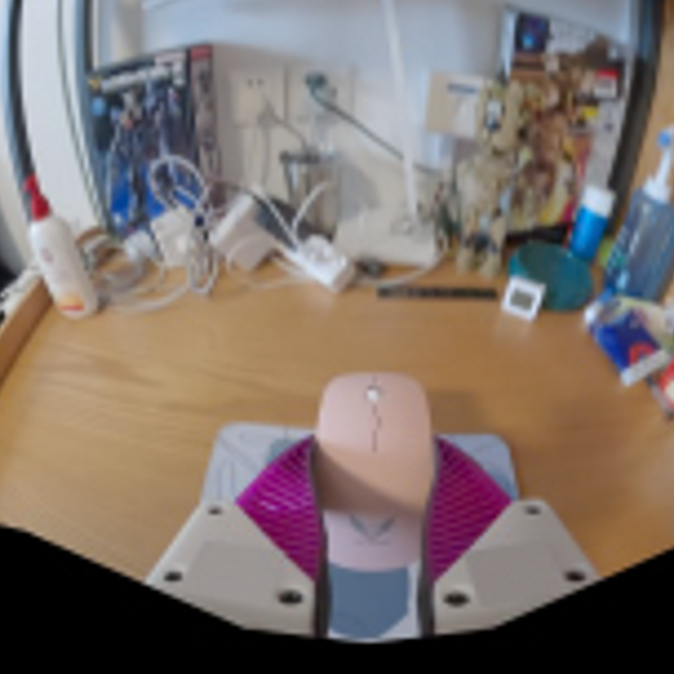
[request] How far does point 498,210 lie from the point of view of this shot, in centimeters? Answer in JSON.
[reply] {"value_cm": 46.7}
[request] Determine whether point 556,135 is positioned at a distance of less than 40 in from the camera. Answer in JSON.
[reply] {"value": true}
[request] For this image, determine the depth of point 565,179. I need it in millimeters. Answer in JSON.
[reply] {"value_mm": 462}
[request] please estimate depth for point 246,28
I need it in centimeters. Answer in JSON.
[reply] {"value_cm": 41.4}
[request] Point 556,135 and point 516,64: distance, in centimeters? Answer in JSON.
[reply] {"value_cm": 11.8}
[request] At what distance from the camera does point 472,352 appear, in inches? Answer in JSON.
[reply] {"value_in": 16.2}
